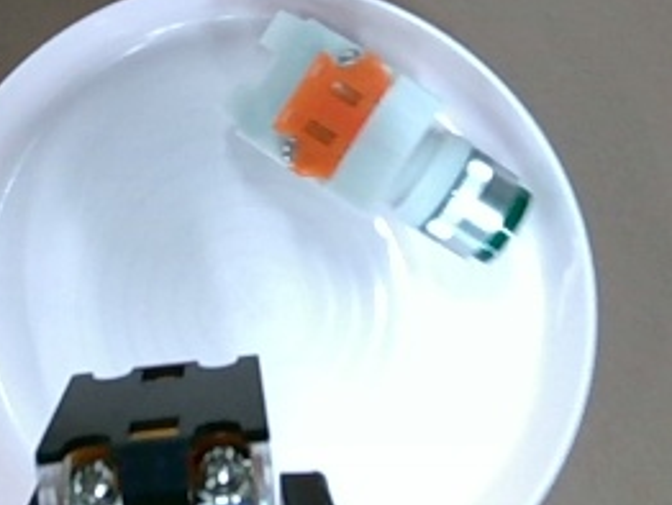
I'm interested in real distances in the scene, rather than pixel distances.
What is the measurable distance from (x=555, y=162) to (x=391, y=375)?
7.6 centimetres

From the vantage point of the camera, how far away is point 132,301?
0.285 meters

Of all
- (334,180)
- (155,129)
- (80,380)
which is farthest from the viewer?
(155,129)

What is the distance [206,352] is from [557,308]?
0.326ft

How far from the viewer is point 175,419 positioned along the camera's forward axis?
5.00 inches

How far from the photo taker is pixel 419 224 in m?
0.264

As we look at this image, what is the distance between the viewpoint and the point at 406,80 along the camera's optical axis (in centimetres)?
25.3

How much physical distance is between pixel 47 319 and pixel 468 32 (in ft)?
0.477

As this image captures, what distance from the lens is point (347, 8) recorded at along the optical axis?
260 mm

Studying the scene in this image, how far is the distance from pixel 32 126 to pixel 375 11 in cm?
10.0

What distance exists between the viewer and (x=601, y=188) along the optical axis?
0.288 m

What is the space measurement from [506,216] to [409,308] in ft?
0.145

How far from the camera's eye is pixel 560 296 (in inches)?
11.07

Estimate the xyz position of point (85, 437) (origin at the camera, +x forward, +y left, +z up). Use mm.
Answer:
(124, 31, -23)

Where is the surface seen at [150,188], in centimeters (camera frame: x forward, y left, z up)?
(27.9, 5.3, 1.8)

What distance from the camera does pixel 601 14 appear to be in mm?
281

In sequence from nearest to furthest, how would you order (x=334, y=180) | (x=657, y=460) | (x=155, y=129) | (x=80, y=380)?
(x=80, y=380)
(x=334, y=180)
(x=155, y=129)
(x=657, y=460)

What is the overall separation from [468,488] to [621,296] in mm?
70

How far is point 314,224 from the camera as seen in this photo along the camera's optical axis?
284 millimetres

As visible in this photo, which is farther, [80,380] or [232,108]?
[232,108]

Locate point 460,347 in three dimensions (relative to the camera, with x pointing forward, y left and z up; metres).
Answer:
(0.288, -0.035, -0.026)

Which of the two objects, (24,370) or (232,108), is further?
(24,370)
